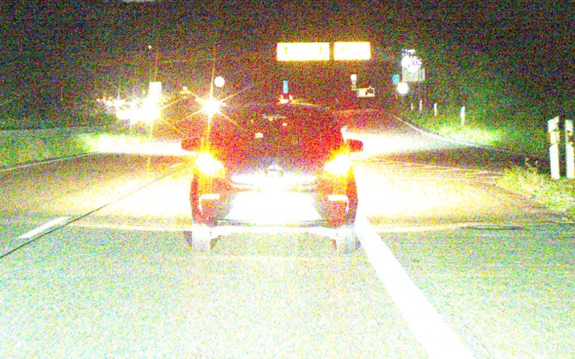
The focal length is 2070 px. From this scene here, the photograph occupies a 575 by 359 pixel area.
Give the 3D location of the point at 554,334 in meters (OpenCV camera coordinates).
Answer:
(1.76, 1.02, 13.78)

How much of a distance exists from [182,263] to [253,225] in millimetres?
940

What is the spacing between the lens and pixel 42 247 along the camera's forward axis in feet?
69.0

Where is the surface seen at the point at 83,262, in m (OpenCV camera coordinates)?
(-1.91, 0.77, 19.34)

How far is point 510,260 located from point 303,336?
6.80m

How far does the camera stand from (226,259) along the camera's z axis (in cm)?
1924

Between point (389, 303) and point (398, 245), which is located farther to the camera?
point (398, 245)

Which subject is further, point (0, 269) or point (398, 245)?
point (398, 245)

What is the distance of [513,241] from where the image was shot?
74.9ft

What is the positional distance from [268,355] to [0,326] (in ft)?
7.33

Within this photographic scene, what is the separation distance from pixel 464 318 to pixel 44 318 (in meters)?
2.96

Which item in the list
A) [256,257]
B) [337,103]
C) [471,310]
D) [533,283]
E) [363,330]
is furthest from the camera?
[256,257]

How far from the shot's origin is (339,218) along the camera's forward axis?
61.8 ft

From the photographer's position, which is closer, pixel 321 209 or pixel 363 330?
pixel 363 330

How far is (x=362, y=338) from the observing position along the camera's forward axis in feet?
44.1

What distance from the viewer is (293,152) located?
62.3ft

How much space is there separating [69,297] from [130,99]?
6243 cm

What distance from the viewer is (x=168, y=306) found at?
50.1 feet

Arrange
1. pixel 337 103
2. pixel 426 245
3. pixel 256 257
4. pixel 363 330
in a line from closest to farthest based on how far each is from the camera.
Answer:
pixel 363 330, pixel 337 103, pixel 256 257, pixel 426 245

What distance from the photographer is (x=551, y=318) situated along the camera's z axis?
1476cm

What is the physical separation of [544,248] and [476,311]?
262 inches

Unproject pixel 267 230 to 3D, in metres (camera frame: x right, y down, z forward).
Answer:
(-0.18, 0.45, 18.78)

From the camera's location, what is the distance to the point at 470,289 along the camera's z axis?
16.9 metres
